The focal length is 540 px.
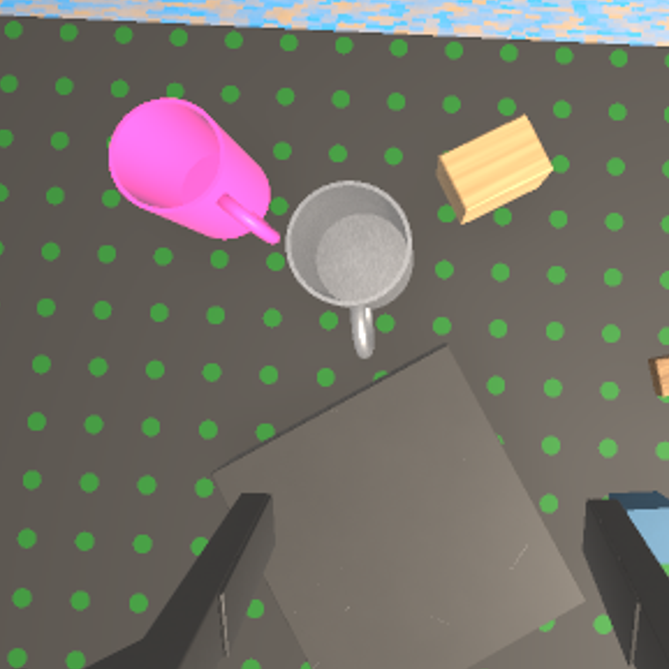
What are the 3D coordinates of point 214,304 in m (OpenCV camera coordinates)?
(-0.091, -0.026, 0.461)

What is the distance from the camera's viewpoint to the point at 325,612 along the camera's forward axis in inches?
15.78

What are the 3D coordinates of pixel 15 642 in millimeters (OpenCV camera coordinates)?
(-242, 240, 491)

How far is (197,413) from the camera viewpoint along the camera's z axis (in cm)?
46.4

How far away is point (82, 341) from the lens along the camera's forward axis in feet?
1.57

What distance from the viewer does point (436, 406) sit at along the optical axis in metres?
0.39

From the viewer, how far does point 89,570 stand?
481mm

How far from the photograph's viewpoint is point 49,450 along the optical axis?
485mm

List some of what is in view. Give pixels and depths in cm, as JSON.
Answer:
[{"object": "block", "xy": [491, 170], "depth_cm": 36.8}, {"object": "box", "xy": [401, 538], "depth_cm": 39.1}, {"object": "mug", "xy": [350, 251], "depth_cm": 43.7}]

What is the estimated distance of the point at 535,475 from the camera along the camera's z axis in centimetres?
42.0

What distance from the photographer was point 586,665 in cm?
41.6
